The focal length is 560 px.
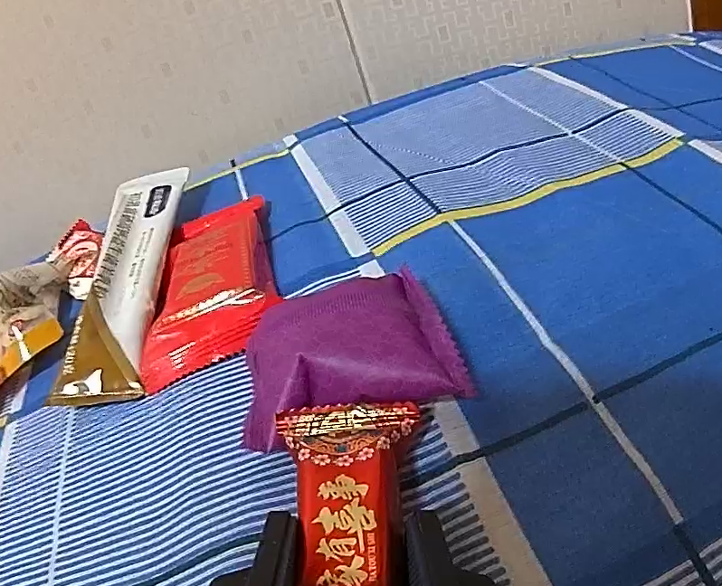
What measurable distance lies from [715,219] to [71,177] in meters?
0.407

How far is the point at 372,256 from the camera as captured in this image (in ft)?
0.734

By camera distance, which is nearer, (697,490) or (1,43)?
(697,490)

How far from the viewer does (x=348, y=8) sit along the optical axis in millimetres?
380

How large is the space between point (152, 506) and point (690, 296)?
182mm

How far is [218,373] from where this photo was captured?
0.630ft

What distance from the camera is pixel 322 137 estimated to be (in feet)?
1.136

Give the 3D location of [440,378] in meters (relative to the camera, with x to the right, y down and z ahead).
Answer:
(0.020, 0.021, 0.139)

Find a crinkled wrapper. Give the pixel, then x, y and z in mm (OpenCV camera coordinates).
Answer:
(4, 316), at (-170, 6, 227)

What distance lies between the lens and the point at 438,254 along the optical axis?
210 millimetres

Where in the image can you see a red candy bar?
[350, 538]

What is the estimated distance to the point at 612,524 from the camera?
0.109 m

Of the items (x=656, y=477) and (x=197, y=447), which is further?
(x=197, y=447)

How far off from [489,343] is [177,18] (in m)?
0.325

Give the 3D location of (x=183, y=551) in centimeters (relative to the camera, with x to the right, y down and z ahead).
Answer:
(-4.9, 7.0, 13.5)

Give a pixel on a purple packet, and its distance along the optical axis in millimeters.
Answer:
[353, 348], 144 millimeters

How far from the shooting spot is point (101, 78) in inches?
13.75

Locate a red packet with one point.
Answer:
(208, 285)

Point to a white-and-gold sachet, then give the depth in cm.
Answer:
(122, 294), 23.0 cm

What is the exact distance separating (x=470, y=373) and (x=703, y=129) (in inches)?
8.09

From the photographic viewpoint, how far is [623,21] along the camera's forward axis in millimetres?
440

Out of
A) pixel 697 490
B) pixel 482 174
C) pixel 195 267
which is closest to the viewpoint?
pixel 697 490
